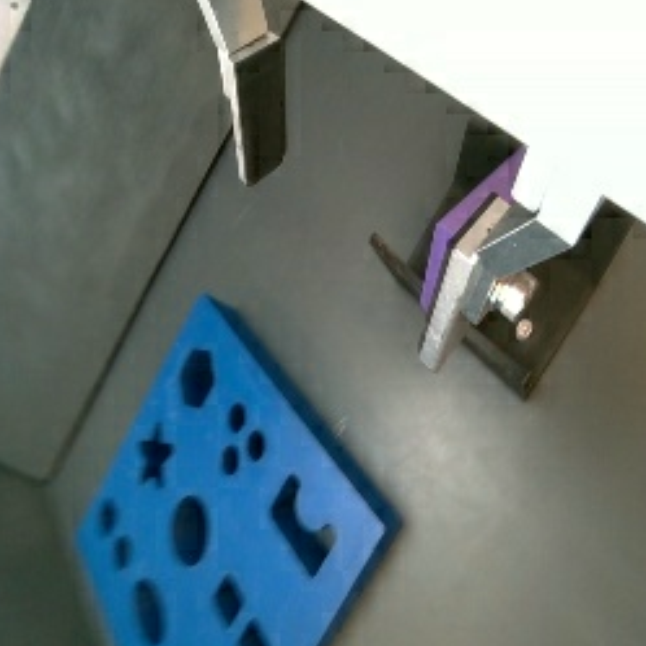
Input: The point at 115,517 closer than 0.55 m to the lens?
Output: Yes
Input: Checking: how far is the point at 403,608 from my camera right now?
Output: Approximately 0.301 m
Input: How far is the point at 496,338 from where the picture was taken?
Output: Approximately 0.300 m
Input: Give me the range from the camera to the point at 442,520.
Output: Approximately 0.300 m
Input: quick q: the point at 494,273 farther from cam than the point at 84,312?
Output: No
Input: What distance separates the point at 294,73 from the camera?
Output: Approximately 0.444 m
